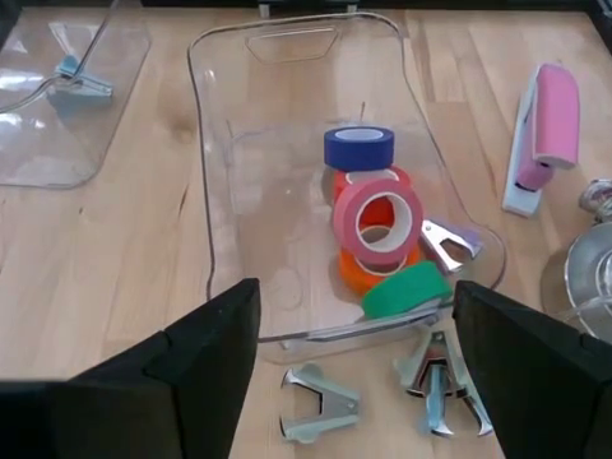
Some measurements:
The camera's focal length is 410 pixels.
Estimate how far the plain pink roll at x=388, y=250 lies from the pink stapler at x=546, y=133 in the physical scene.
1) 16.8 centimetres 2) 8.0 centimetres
1)
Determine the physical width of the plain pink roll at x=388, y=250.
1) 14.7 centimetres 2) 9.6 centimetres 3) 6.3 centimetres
3)
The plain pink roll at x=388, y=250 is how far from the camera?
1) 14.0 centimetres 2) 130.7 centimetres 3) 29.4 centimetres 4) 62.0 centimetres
3)
